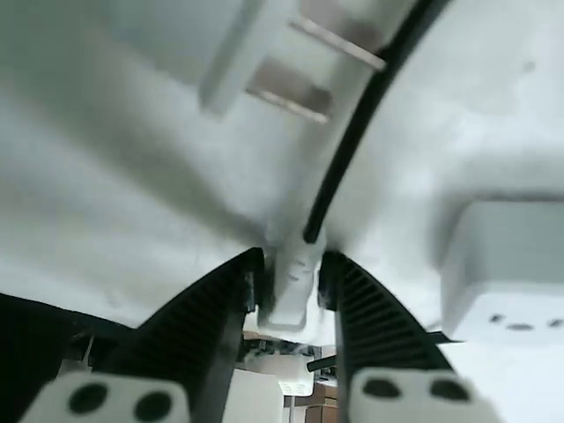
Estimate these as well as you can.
> How far would I have to move to get from the outlet socket located at (502, 265) to the point at (179, 94) in a straight line?
(A) 0.04 metres
(B) 0.07 metres
(B)
> How far would I have to move to get from the held plug located at (291, 286) to the point at (475, 172) in a straight line?
(A) 0.09 metres
(B) 0.06 metres
(B)
> How far would I have to move to get from the point at (382, 337) to the point at (365, 309) in a straight line?
(A) 0.02 metres
(B) 0.01 metres
(B)
> How far would I have to move to get from the point at (242, 282) to the point at (351, 270) in a straight line?
(A) 0.01 metres
(B) 0.06 metres
(C) 0.02 metres
(D) 0.03 metres
(D)
> depth of the outlet socket located at (502, 265)
(A) 0.08 metres
(B) 0.05 metres
(A)
> Estimate the camera's range to the held plug located at (291, 286).
(A) 0.11 metres
(B) 0.35 metres
(C) 0.07 metres
(D) 0.20 metres
(A)
> Please tell me the depth of the point at (382, 337) as seen from the camera.
(A) 0.09 metres
(B) 0.16 metres
(C) 0.05 metres
(D) 0.28 metres
(A)
